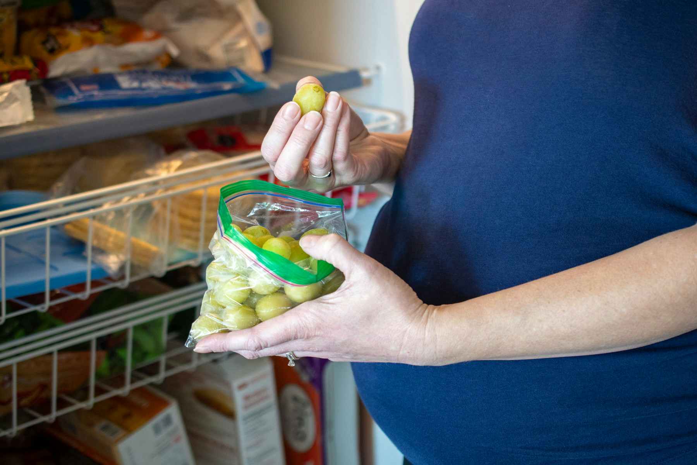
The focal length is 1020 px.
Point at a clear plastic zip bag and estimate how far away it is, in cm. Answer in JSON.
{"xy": [265, 256], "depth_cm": 71.7}
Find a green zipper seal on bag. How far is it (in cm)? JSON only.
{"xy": [268, 256], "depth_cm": 71.7}
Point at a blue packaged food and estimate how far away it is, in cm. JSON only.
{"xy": [146, 86], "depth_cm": 110.1}
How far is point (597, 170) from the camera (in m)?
0.768
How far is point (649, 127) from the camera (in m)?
0.750
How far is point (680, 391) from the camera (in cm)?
79.2
